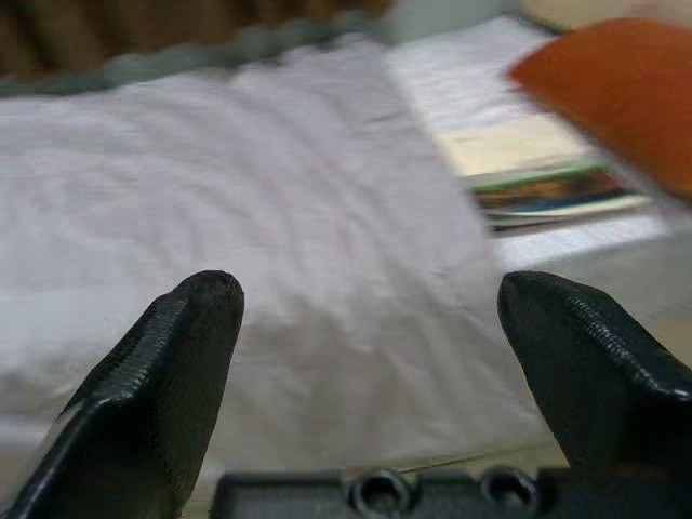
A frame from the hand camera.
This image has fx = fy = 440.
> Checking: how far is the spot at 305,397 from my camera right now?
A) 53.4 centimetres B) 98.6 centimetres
A
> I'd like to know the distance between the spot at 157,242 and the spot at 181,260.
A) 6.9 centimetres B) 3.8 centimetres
A
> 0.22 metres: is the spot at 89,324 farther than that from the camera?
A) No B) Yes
B
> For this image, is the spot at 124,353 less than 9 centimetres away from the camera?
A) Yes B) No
A
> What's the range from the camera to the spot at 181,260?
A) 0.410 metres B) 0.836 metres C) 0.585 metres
C
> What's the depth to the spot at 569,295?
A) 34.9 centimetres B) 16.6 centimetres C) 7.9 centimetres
C
